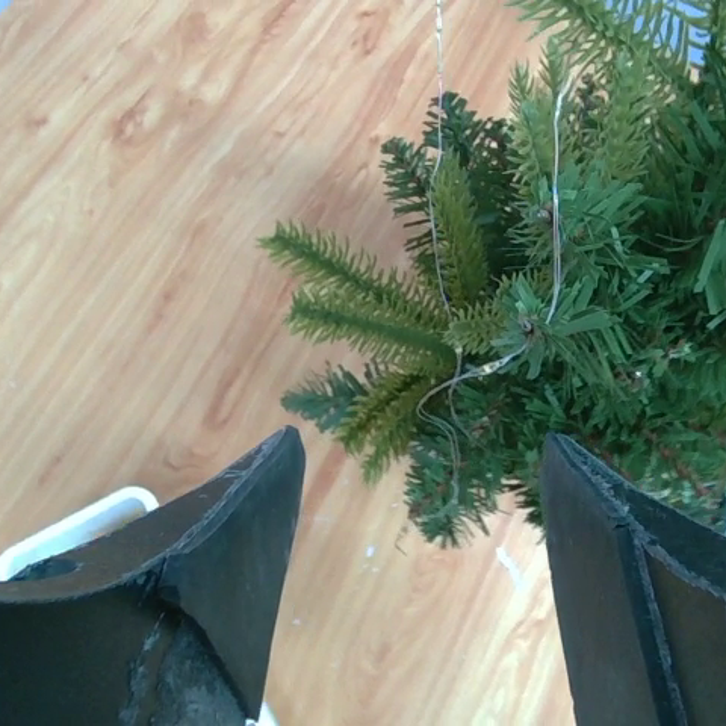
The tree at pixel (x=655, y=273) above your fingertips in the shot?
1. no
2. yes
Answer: 2
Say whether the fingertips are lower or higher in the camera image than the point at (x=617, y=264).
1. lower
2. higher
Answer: 1
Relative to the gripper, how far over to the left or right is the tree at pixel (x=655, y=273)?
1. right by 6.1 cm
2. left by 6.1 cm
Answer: 1
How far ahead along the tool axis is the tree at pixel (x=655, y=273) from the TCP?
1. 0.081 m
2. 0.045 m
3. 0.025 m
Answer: 2
